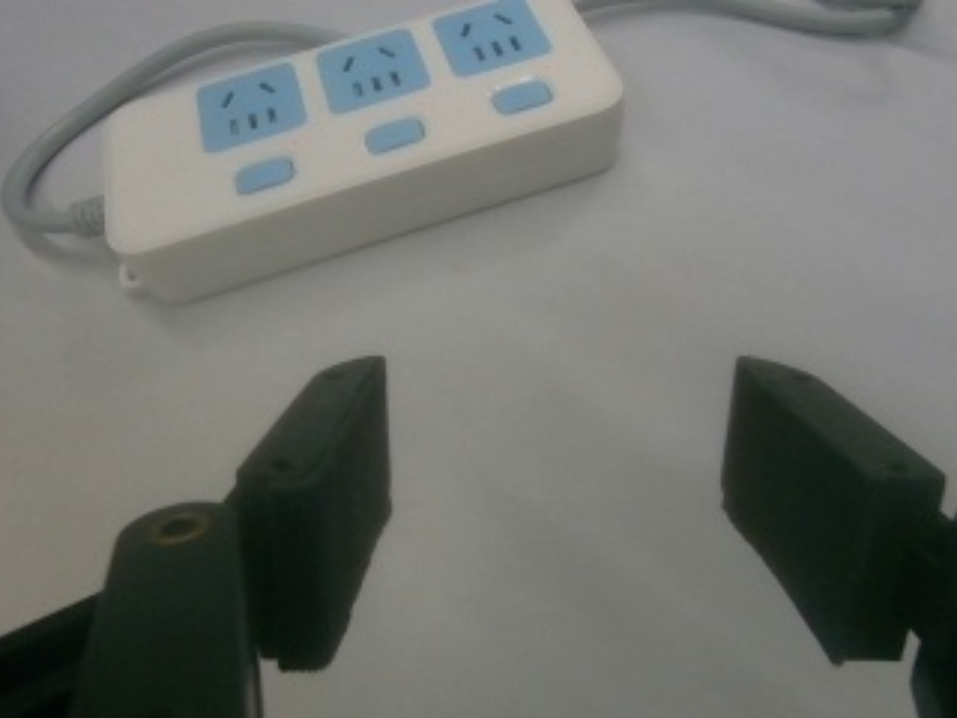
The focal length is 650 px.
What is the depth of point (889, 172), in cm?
21.6
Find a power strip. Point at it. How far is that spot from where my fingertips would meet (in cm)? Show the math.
Where the fingertips would meet: pixel (552, 409), depth ≈ 11.2 cm
Power strip: pixel (399, 127), depth ≈ 20.1 cm
Forward = object depth − fingertip depth = 20.1 − 11.2 = 8.9 cm
Right of the fingertips ≈ -4.0 cm
Down from the fingertips ≈ -8.1 cm
Distance = √(forward² + right² + down²) = √(8.9² + (-4.0)² + (-8.1)²) = 12.7 cm
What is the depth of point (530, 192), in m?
0.220
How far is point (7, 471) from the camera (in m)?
0.190
